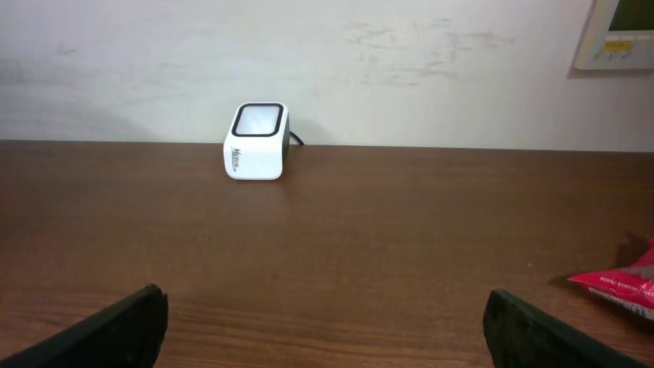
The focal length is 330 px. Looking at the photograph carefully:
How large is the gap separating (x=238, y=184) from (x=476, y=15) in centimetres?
45.0

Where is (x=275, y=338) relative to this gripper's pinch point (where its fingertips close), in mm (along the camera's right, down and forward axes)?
(-41, 96, 182)

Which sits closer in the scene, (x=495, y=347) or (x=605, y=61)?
(x=495, y=347)

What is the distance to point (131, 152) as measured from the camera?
621 mm

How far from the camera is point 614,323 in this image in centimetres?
28.1

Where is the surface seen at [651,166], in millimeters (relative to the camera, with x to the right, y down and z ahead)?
(532, -28, 535)

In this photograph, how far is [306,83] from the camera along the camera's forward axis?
0.58 metres

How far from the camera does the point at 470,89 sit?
22.17 inches

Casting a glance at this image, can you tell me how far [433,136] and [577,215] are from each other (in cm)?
25.9

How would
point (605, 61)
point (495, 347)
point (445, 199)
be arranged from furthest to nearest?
point (605, 61)
point (445, 199)
point (495, 347)

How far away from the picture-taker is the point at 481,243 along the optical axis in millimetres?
375

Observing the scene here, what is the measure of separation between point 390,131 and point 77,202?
1.684 feet

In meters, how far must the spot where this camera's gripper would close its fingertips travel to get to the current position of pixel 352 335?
0.21

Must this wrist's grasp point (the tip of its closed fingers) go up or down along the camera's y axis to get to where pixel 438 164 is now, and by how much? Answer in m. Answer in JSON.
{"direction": "up", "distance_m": 0.067}

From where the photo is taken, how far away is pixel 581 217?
1.363 feet

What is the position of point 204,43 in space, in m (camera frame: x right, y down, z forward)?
(-0.205, -0.240, 0.568)

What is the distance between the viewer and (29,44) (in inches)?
23.45

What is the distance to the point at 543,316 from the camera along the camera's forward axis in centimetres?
7.4

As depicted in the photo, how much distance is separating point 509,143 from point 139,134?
0.71 m

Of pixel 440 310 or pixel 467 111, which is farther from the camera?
pixel 467 111

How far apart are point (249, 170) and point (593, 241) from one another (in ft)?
1.47

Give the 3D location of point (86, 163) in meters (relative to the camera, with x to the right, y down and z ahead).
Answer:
(-0.426, -0.036, 0.589)

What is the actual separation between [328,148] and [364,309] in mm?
364

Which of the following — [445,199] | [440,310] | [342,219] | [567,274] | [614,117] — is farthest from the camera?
[614,117]

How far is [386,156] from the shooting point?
58.5cm

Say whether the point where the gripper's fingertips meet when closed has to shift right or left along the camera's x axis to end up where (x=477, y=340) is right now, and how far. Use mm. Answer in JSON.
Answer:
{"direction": "right", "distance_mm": 126}

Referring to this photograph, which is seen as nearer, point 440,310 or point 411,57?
point 440,310
